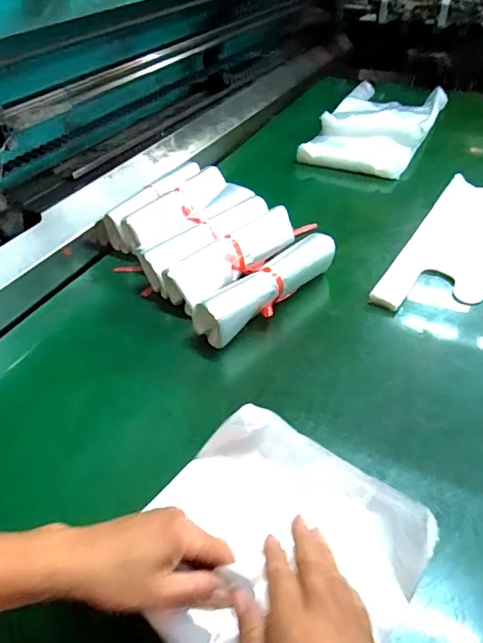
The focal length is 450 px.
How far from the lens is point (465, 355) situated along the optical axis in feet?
1.67

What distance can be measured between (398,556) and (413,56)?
4.335ft

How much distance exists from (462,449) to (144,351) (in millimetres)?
351

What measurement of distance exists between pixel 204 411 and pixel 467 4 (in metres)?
1.05

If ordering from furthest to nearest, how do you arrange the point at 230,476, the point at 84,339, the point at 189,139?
the point at 189,139
the point at 84,339
the point at 230,476

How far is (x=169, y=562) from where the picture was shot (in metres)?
0.31

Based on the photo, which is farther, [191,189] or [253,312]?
[191,189]

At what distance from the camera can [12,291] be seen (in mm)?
556

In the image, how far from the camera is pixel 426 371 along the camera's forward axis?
1.614ft

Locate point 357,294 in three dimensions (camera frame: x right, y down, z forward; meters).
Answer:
(0.148, -0.034, 0.580)

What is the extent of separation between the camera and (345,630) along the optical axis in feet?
0.84

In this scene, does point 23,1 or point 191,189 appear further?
point 191,189

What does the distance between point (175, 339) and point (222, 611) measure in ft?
0.98

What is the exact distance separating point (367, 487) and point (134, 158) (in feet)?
1.94

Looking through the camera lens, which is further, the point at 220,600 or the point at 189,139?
the point at 189,139

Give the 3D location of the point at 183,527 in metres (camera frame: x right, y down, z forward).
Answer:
(-0.040, 0.142, 0.312)

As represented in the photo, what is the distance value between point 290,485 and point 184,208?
0.44m

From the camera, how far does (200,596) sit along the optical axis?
0.31 meters

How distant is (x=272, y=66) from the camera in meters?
1.00

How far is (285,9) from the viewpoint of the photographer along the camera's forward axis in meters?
0.94

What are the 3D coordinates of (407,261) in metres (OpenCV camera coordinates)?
(0.226, -0.082, 0.616)

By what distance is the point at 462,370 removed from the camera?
0.49 metres

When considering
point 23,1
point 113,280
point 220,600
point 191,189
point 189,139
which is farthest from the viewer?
point 189,139
